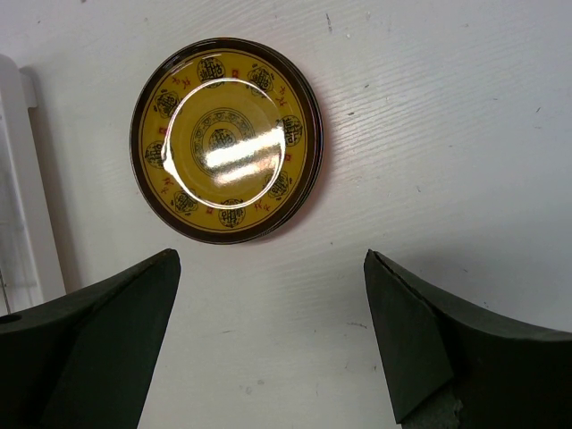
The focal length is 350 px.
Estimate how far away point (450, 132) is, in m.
0.24
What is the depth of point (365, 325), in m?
0.27
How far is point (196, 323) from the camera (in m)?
0.32
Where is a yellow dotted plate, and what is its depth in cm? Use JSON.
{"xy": [227, 134], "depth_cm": 27.3}
